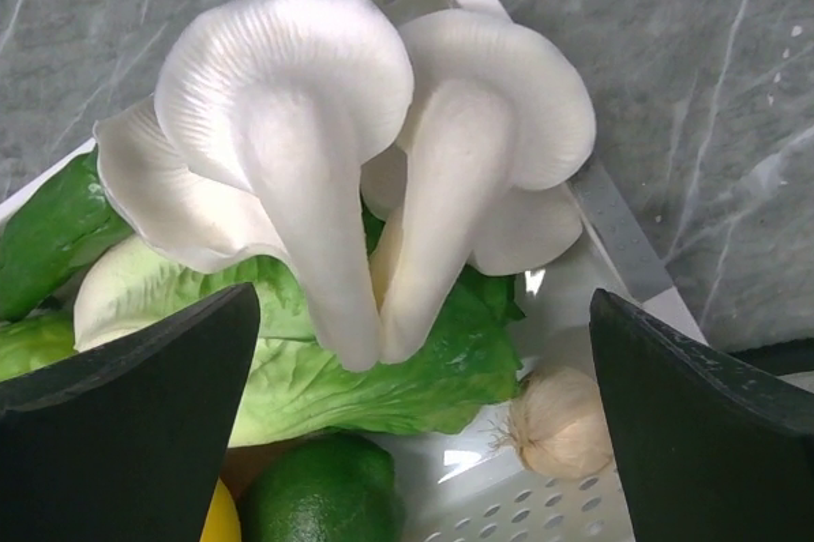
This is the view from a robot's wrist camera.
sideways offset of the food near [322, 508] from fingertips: Left by 0.040m.
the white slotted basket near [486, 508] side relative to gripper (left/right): Right.
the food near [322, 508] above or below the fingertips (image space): Below.
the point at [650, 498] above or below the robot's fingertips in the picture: Below.
